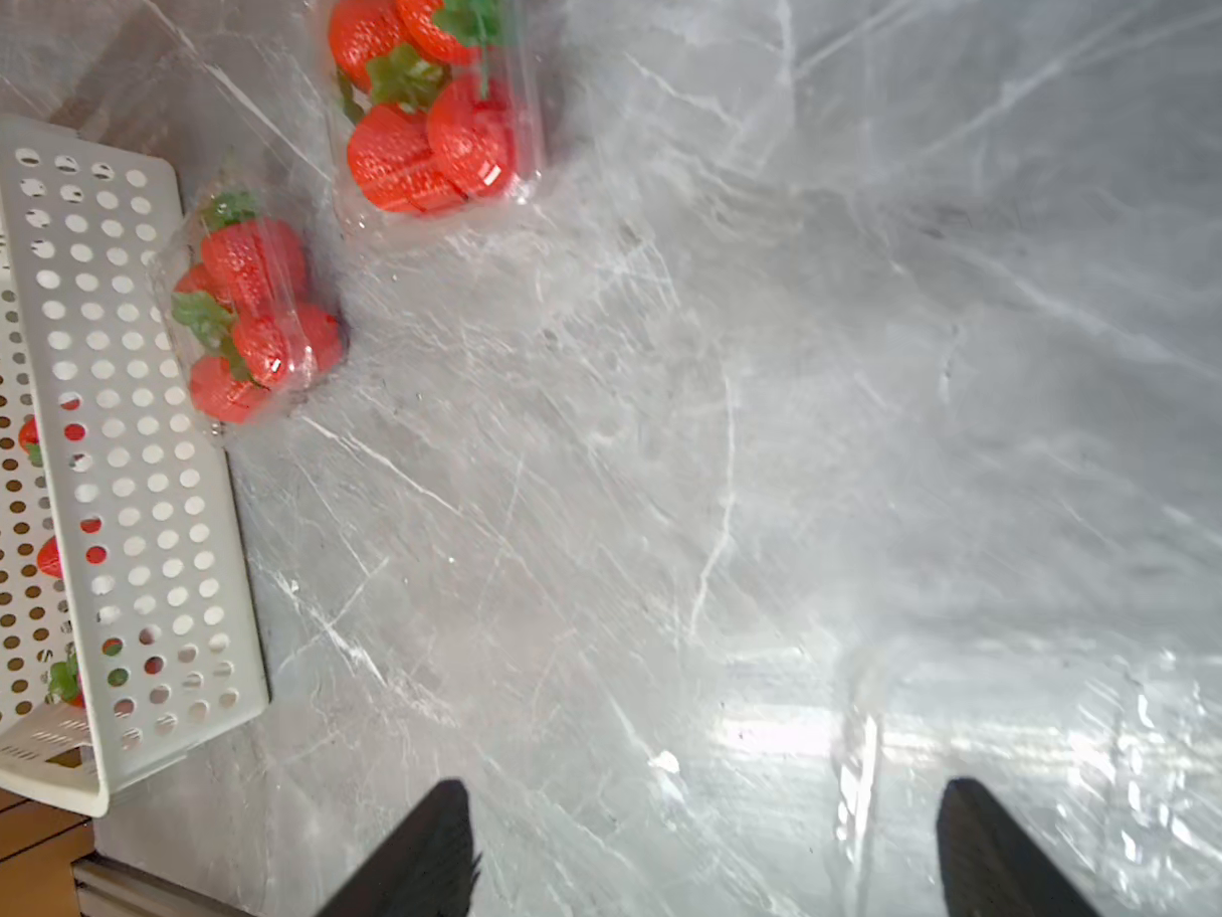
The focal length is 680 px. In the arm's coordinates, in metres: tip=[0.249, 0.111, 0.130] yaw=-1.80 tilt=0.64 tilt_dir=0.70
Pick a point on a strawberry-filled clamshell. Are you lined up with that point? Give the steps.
Strawberry-filled clamshell: pixel (420, 3)
Spot straight below the gripper: (923, 581)
Error right in the image ≈ -0.163 m
Error up in the image ≈ 0.171 m
Image right, in the arm's axes = (cos(yaw), sin(yaw)) = (cos(-1.80), sin(-1.80)) = (-0.227, -0.974)
Image up, in the arm's axes = (-sin(yaw), cos(yaw)) = (0.974, -0.227)
Move = error right × image right + error up × image up = -0.163 × (-0.227, -0.974) + 0.171 × (0.974, -0.227) = (0.204, 0.120) m
Goal = tip + move = (0.249, 0.111) + (0.204, 0.120) = (0.453, 0.231) m
Length of the move = √(0.204² + 0.120²) = 0.237 m
Lined up (within 0.02 m)? 0.237 ≥ 0.02, so no
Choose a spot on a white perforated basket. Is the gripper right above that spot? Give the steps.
White perforated basket: pixel (65, 355)
Spot straight below the gripper: (923, 581)
Error right in the image ≈ -0.423 m
Error up in the image ≈ 0.061 m
Image right, in the arm's axes = (cos(yaw), sin(yaw)) = (cos(-1.80), sin(-1.80)) = (-0.227, -0.974)
Image up, in the arm's axes = (-sin(yaw), cos(yaw)) = (0.974, -0.227)
Move = error right × image right + error up × image up = -0.423 × (-0.227, -0.974) + 0.061 × (0.974, -0.227) = (0.155, 0.398) m
Goal = tip + move = (0.249, 0.111) + (0.155, 0.398) = (0.404, 0.509) m
Length of the move = √(0.155² + 0.398²) = 0.427 m
Lined up (within 0.02 m)? 0.427 ≥ 0.02, so no
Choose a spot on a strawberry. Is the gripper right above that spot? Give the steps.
Strawberry: pixel (293, 347)
Spot straight below the gripper: (923, 581)
Error right in the image ≈ -0.266 m
Error up in the image ≈ 0.064 m
Image right, in the arm's axes = (cos(yaw), sin(yaw)) = (cos(-1.80), sin(-1.80)) = (-0.227, -0.974)
Image up, in the arm's axes = (-sin(yaw), cos(yaw)) = (0.974, -0.227)
Move = error right × image right + error up × image up = -0.266 × (-0.227, -0.974) + 0.064 × (0.974, -0.227) = (0.123, 0.245) m
Goal = tip + move = (0.249, 0.111) + (0.123, 0.245) = (0.372, 0.356) m
Length of the move = √(0.123² + 0.245²) = 0.274 m
Lined up (within 0.02 m)? 0.274 ≥ 0.02, so no
